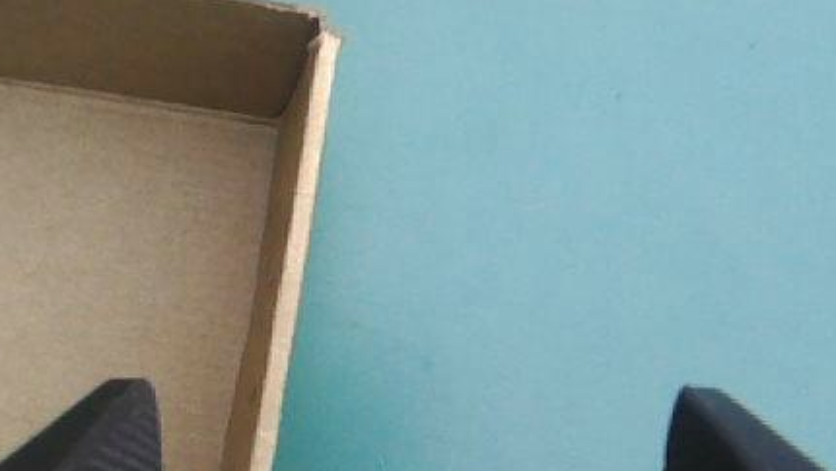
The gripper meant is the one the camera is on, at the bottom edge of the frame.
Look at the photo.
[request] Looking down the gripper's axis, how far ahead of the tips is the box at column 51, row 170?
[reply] Approx. 19.2 centimetres.
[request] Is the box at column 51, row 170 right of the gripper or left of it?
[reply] Looks like left.
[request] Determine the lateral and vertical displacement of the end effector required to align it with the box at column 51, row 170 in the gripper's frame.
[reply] It's 11.6 centimetres to the left and 2.9 centimetres down in the gripper's frame.
